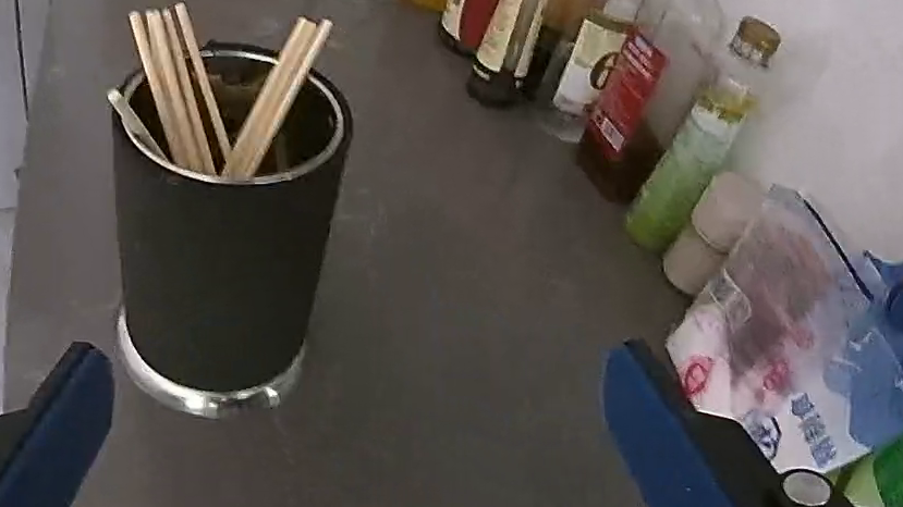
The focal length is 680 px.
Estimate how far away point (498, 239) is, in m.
0.51
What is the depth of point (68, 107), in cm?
52.7
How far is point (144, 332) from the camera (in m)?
0.33
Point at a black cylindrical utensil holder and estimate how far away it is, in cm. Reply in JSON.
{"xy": [223, 263], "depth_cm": 28.2}
